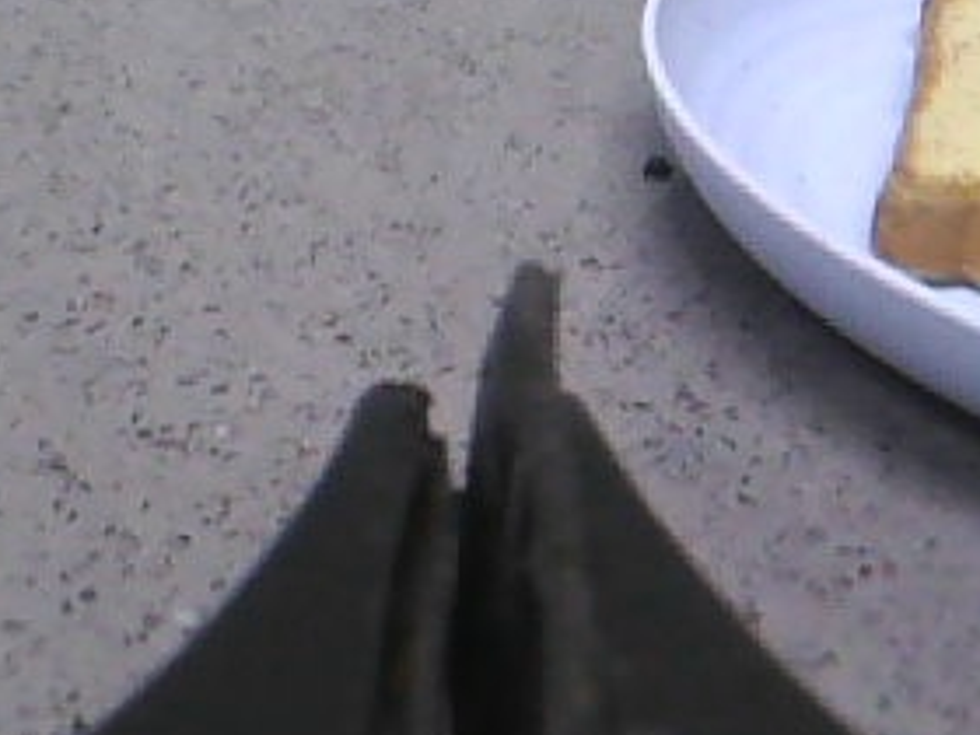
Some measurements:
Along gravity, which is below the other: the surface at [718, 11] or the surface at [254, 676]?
The surface at [718, 11]
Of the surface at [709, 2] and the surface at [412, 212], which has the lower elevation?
The surface at [412, 212]
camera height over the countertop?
0.154 meters
